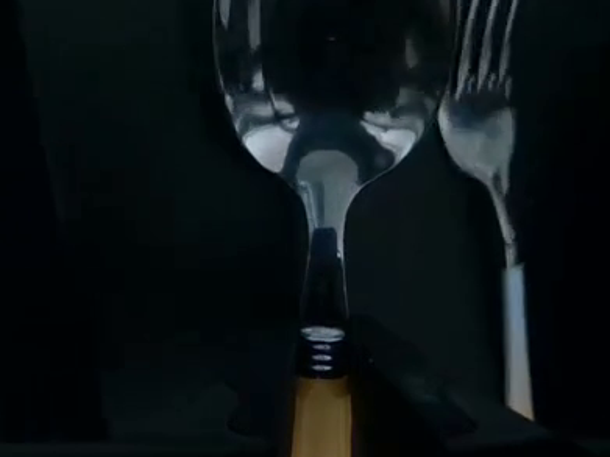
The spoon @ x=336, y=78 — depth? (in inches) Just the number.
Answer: 4.1
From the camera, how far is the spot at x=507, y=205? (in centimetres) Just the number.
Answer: 14.1
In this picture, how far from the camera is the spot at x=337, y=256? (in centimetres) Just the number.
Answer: 10.6
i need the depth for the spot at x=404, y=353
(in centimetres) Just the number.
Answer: 8.5
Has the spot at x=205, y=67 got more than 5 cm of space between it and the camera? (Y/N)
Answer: Y
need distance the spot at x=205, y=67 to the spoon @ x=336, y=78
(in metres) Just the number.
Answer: 0.028
